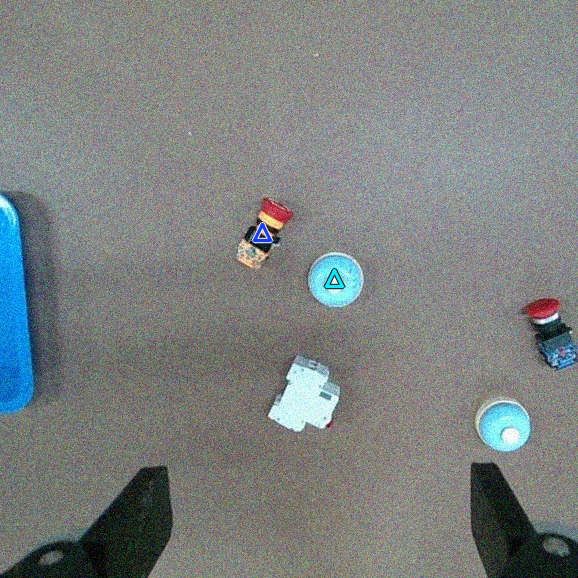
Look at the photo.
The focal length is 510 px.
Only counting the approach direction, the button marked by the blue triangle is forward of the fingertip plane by 16.6 inches.
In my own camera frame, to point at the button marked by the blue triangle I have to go up.
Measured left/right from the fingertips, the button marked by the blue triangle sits 3.4 inches to the left.
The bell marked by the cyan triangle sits 22.3 inches from the camera.
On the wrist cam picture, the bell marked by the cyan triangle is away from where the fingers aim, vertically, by 0.9 inches up.
